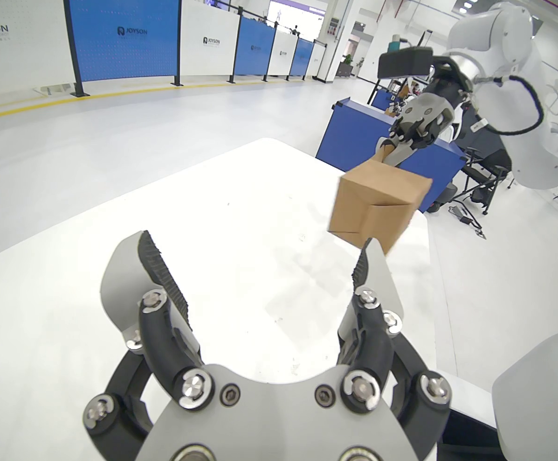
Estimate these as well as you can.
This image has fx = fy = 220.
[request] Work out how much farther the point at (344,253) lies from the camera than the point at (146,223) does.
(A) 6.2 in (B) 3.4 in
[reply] B
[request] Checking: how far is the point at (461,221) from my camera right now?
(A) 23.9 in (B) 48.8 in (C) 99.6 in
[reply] C
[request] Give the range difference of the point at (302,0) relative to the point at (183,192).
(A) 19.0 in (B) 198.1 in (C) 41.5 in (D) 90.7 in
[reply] B
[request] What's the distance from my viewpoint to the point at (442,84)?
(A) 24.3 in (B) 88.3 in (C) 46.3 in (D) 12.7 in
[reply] D
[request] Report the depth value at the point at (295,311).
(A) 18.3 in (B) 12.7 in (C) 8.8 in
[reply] B
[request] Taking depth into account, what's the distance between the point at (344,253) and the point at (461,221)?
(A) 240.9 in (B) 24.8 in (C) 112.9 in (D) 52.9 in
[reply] C
